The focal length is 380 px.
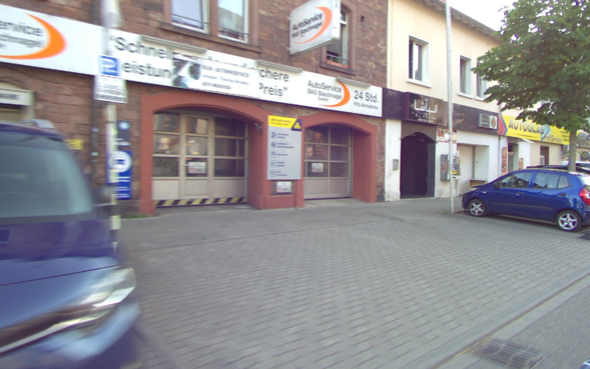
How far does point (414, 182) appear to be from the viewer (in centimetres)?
1682

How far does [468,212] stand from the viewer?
1209cm

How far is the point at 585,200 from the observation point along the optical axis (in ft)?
31.7

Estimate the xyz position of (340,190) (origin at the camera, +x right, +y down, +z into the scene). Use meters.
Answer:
(1.68, 0.22, 14.01)

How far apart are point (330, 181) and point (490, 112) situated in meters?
9.55

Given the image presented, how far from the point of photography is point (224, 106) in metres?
9.90

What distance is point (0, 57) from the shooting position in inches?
270

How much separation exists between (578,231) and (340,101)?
23.4ft

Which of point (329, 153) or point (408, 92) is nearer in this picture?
point (408, 92)

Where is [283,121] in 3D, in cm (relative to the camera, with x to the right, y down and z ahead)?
(-34, -175, 1096)

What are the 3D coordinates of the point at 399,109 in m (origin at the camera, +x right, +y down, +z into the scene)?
(3.83, -2.65, 13.99)

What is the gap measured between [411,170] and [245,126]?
8675 mm

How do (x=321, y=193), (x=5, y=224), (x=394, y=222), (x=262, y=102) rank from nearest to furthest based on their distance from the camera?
(x=5, y=224)
(x=394, y=222)
(x=262, y=102)
(x=321, y=193)

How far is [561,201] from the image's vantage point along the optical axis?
32.9ft

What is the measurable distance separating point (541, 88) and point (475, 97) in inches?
249

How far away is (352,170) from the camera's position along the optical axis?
1428 cm

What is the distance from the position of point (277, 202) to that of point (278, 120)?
7.50 ft

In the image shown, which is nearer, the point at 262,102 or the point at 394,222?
the point at 394,222

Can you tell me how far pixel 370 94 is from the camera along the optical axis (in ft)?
42.6

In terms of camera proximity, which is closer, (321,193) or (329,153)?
(321,193)

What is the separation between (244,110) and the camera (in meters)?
10.2

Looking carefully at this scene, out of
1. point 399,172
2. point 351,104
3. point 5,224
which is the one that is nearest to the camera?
point 5,224

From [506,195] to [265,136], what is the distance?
7087mm
